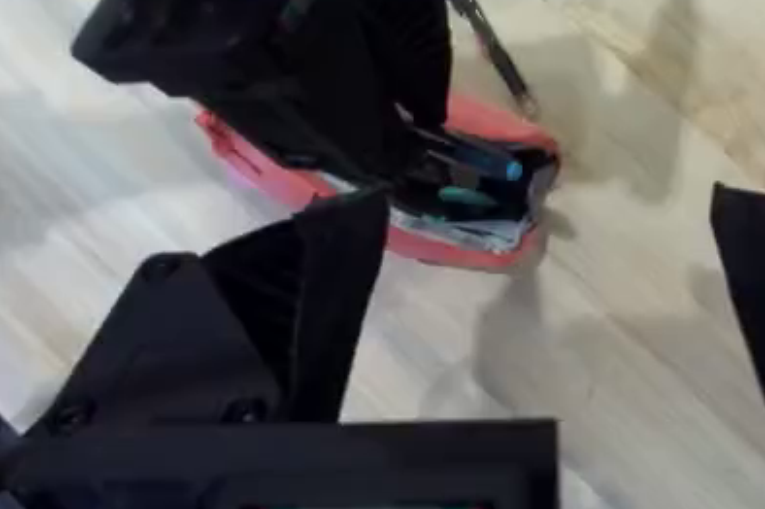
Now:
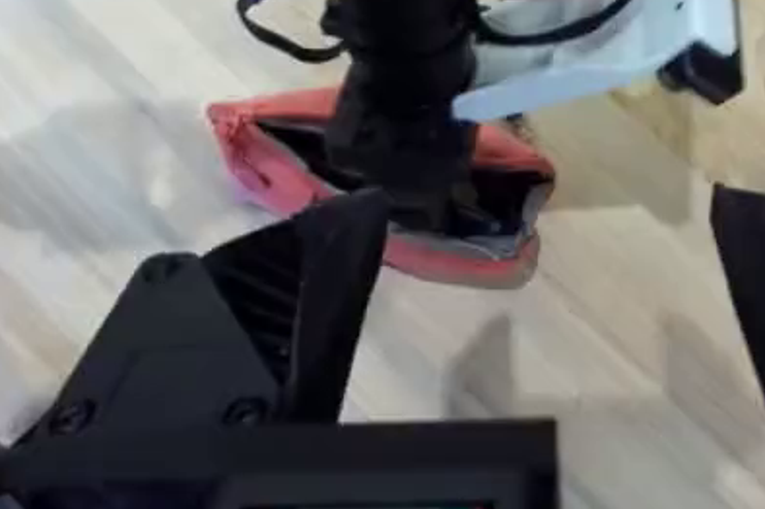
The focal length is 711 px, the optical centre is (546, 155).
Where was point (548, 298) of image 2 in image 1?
[557, 281]
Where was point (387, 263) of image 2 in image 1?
[389, 252]
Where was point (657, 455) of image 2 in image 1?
[672, 445]
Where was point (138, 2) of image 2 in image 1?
out of view
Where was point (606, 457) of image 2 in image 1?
[619, 447]
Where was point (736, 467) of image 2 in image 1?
[754, 456]
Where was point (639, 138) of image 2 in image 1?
[655, 110]
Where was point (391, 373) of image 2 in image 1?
[395, 359]
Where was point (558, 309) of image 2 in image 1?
[568, 294]
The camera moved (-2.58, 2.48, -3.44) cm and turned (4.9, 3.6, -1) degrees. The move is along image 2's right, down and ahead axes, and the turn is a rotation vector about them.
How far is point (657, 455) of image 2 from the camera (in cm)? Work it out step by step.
Same point in image 1: (672, 445)
Lens distortion: small
Corrected for the turn = (672, 445) rotated by (-4.9, -3.6, 1) degrees = (625, 517)
Disparity in y = 517 − 455 = 62 px
Pixels from centre = 517 − 155 = 362 px
Depth = (focal length × move down − pixels from centre × move ahead) / disparity = (711 × 2.48 − 362 × (-3.44)) / 62 = (1763.28 − (-1245.28)) / 62 = 3008.56 / 62 = 48.5 cm
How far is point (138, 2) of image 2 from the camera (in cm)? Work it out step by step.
Same point in image 1: out of view, so can't triangulate
Depth ≈ 53.6 cm
